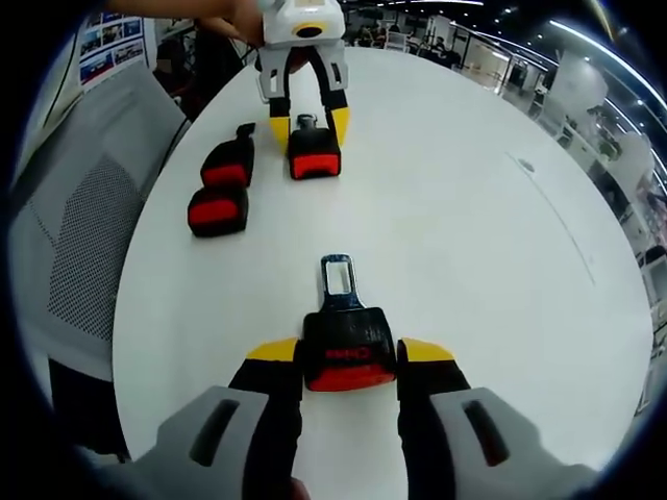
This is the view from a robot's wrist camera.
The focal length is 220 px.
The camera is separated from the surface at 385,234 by 18.4 cm.
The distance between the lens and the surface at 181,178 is 21.7 cm.
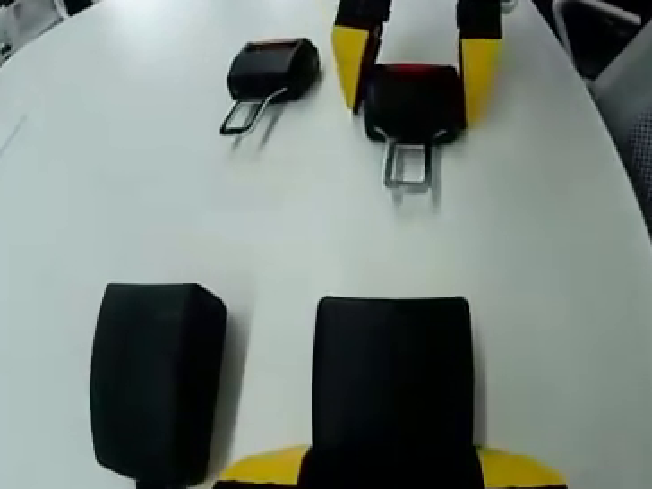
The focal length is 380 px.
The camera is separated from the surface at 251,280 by 16.5 cm.
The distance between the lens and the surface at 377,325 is 10.5 cm.
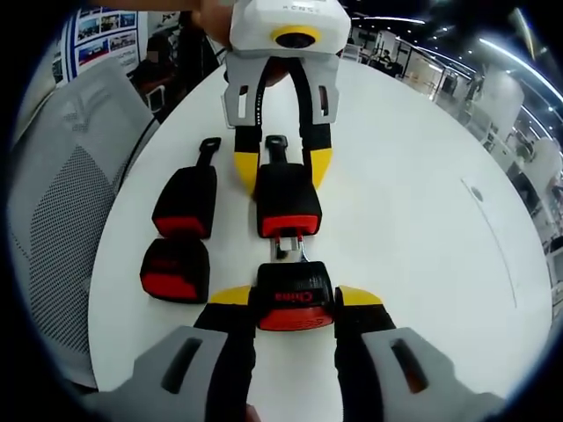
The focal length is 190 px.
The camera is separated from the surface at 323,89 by 13.7 cm.
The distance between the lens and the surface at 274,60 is 12.6 cm.
